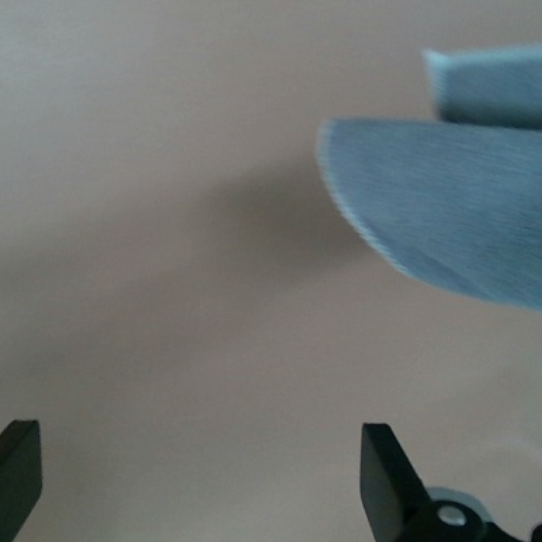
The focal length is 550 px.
- How far is the grey cloth at column 539, row 204 displaced sideways from the gripper fingers?
- 13 centimeters to the right
- Distance from the jaw tips to the grey cloth at column 539, row 204 along the approach axis?
- 6 centimeters
